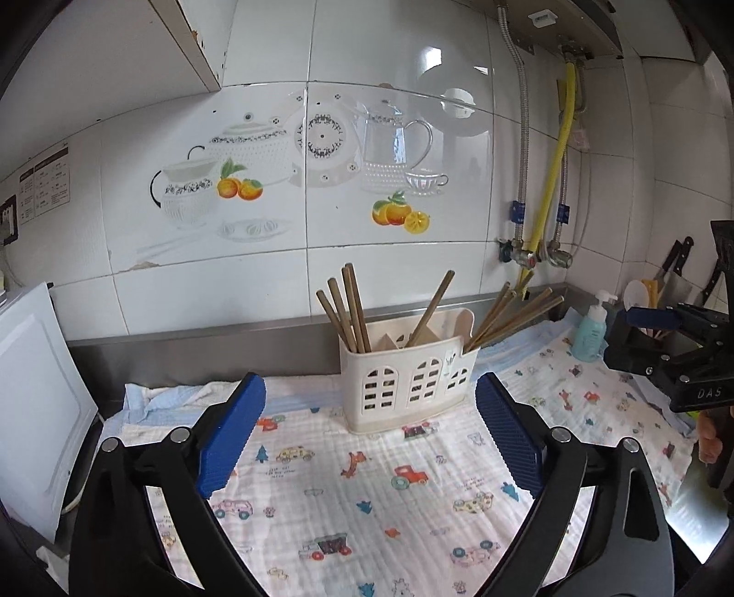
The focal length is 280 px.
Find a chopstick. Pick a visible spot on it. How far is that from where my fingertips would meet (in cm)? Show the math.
Where the fingertips would meet: pixel (369, 370), depth ≈ 13.1 cm
Chopstick: pixel (449, 274), depth ≈ 29.0 cm
Ahead = object depth − fingertip depth = 29.0 − 13.1 = 15.9 cm
Right of the fingertips ≈ 8.4 cm
Down from the fingertips ≈ -5.8 cm
Distance = √(ahead² + right² + down²) = √(15.9² + 8.4² + (-5.8)²) = 18.9 cm
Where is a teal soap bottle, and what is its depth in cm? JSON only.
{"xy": [590, 334], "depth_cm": 47.3}
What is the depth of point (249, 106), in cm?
29.6
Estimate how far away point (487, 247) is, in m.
0.51
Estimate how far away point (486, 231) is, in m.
0.49
